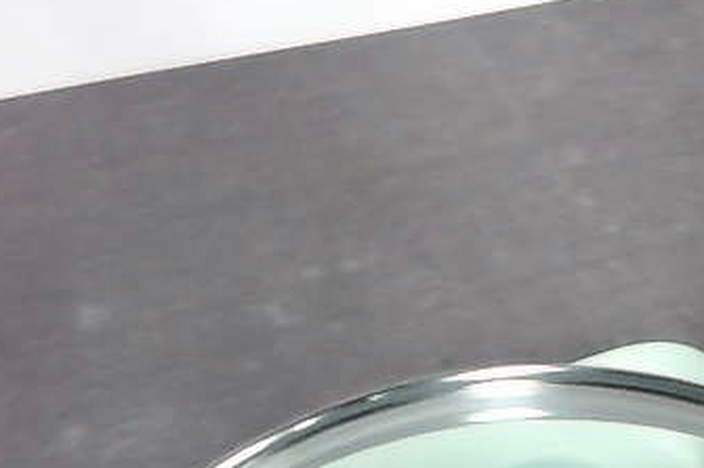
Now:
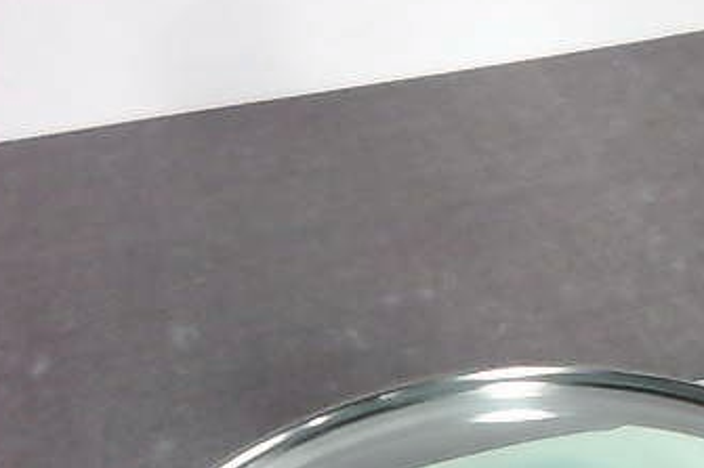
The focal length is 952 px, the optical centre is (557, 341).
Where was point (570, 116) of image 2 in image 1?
[498, 77]
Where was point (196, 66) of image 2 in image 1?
[99, 31]
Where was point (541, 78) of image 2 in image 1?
[467, 38]
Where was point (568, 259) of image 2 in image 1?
[499, 225]
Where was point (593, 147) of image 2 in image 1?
[523, 109]
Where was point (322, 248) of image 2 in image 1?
[240, 221]
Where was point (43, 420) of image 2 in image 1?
out of view
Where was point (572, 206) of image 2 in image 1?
[502, 170]
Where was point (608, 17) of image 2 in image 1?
out of view
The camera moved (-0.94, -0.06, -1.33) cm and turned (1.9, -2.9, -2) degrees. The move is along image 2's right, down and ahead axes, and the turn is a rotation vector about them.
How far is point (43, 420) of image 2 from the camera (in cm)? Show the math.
Match in image 1: out of view, so can't triangulate
Estimated depth: about 42.6 cm
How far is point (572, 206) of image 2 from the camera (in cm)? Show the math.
Match in image 1: (502, 170)
Lens distortion: small
Corrected for the turn = (502, 170) rotated by (-1.9, 2.9, 2) degrees = (556, 202)
Parallax in x = 556 - 572 = -16 px
Pixels from centre = 556 - 557 = -1 px
Depth = (focal length * move right - pixels from centre * move ahead) / parallax = (952 * (-0.94) - (-1) * (-1.33)) / (-16) = (-894.88 - 1.33) / (-16) = -896.21 / (-16) = 56.0 cm
